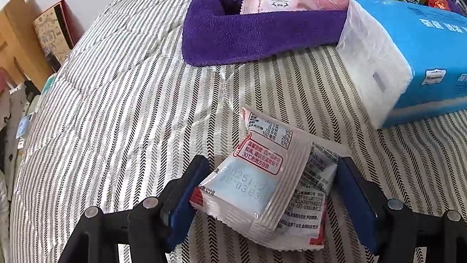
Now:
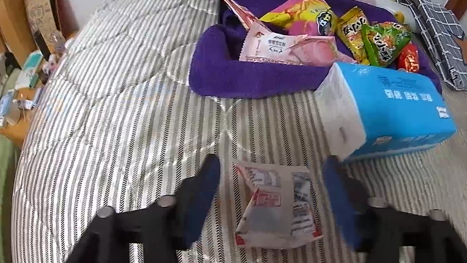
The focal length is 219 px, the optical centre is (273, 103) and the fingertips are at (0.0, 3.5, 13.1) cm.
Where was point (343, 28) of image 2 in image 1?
out of view
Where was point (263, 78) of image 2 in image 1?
[269, 31]
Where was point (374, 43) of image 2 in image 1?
out of view
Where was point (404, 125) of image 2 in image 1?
[455, 58]
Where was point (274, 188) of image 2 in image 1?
[284, 153]
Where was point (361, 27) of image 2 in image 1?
out of view
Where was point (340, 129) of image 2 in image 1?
[374, 75]
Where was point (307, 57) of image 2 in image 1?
[318, 2]
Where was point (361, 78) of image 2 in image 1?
[388, 7]
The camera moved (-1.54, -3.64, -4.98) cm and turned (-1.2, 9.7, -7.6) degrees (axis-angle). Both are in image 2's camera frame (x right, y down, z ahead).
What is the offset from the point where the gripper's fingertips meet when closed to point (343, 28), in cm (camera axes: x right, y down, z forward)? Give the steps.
Match in image 1: out of view, so can't triangulate
Depth by eye: about 29.9 cm
Right of the camera: about 10.5 cm
Down from the camera: about -11.2 cm
From the fingertips = (right, down, depth) - fingertips = (10.5, -11.2, 29.9) - (0.0, 3.5, 13.1) = (10.5, -14.7, 16.8) cm
If I closed now, would that point be between the fingertips? no
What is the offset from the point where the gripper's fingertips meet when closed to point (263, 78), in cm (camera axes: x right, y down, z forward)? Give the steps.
Match in image 1: (269, 31)
Lens distortion: small
With the camera's turn undone = (269, 31) rotated by (1.2, -9.7, 7.6) degrees = (242, 22)
Parallax in y = 22 - 78 = -56 px
Pixels from centre = 22 - 103 = -81 px
Depth = (focal length * move down - pixels from centre * move ahead) / parallax = (219 * (-3.64) - (-81) * (-4.98)) / (-56) = (-797.16 - 403.38) / (-56) = -1200.54 / (-56) = 21.4 cm
Right of the camera = (x - centre x) * depth / focal length = (263 - 273) * 21.4 / 219 = -1.0 cm
Down from the camera = (y - centre y) * depth / focal length = (78 - 103) * 21.4 / 219 = -2.4 cm
From the fingertips = (right, down, depth) - fingertips = (-1.0, -2.4, 21.4) - (0.0, 3.5, 13.1) = (-1.0, -5.9, 8.3) cm
If I closed now, would that point be between the fingertips? no
